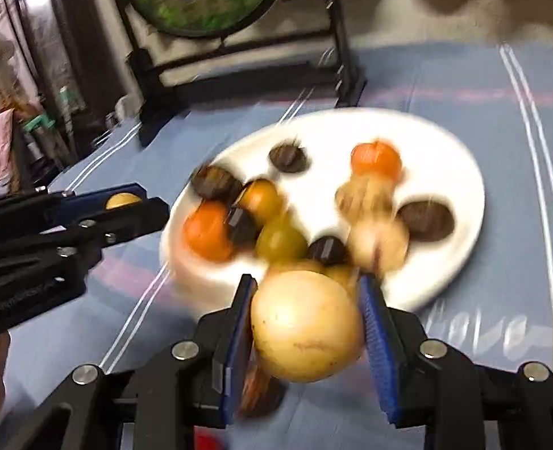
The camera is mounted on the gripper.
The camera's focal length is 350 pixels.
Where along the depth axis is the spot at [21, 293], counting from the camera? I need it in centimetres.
9.5 centimetres.
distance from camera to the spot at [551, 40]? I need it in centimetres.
65.0 centimetres.
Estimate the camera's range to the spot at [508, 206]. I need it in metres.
0.221 metres.
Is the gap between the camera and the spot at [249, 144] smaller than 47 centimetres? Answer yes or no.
Yes.
